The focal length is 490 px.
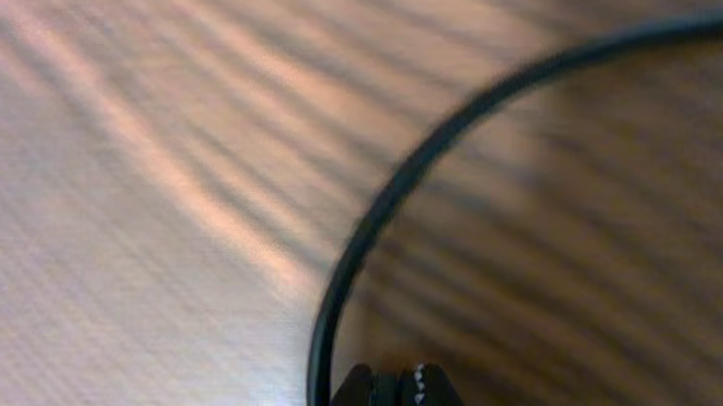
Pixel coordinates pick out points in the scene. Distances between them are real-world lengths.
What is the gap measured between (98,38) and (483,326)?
11.6cm

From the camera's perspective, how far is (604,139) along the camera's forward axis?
3.65 inches

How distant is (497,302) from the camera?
0.095 meters

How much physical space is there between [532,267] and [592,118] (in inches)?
1.25

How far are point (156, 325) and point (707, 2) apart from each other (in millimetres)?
134

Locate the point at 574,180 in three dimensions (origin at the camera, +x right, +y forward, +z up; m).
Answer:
(0.042, 0.094, 0.004)

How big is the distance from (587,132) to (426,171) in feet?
0.108

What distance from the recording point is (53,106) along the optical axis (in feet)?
0.427

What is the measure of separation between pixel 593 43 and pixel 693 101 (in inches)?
0.86

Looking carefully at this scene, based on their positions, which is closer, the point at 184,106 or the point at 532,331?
the point at 532,331

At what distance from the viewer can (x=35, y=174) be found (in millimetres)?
130

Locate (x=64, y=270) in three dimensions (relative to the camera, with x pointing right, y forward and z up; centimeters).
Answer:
(-7.2, 12.4, -1.7)

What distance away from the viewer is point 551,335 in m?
0.091

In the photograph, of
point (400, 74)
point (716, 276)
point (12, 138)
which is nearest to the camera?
point (716, 276)

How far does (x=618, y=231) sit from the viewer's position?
0.090 meters

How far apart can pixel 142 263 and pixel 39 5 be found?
7.5 centimetres

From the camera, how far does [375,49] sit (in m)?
0.108

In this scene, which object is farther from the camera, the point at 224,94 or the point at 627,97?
the point at 224,94

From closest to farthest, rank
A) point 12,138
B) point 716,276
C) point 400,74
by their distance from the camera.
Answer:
point 716,276 < point 400,74 < point 12,138

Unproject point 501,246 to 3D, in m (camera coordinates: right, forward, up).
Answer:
(0.028, 0.096, -0.009)

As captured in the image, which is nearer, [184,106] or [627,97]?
[627,97]

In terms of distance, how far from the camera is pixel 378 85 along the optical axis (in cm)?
10.7

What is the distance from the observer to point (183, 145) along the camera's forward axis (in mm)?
119
